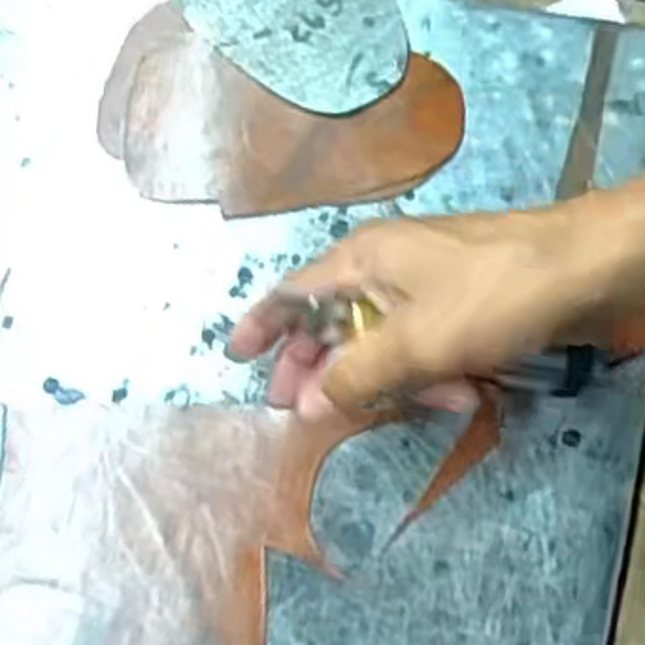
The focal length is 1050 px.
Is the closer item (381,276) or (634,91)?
(381,276)

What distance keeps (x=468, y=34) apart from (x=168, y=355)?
0.21 metres

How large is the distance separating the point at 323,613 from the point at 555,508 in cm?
10.5

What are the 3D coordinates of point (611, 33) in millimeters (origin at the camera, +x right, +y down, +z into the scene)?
(137, -137, 506)

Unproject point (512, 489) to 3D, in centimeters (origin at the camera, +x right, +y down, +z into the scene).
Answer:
(7.9, 7.0, 44.7)

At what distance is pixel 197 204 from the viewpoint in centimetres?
49.3

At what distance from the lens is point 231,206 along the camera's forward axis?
49.4 cm

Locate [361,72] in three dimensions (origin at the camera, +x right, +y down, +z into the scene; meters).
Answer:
(0.018, -0.120, 0.506)

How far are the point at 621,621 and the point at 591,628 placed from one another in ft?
0.06

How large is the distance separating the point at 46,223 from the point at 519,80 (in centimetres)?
23.5

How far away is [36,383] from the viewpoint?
46.6 cm

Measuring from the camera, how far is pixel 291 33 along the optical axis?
51.8cm

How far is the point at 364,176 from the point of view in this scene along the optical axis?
494 millimetres

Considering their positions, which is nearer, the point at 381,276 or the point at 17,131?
the point at 381,276

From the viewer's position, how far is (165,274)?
1.588 feet

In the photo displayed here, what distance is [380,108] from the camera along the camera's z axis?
50.2 cm

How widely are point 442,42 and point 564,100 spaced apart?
0.213 feet

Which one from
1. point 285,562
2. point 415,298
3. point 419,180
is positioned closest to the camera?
point 415,298

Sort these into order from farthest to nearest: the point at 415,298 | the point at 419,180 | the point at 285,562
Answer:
the point at 419,180 → the point at 285,562 → the point at 415,298

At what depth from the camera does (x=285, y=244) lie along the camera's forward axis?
488 millimetres

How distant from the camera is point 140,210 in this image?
495 mm

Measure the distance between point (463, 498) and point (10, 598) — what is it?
7.61 inches

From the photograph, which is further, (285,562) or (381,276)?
(285,562)
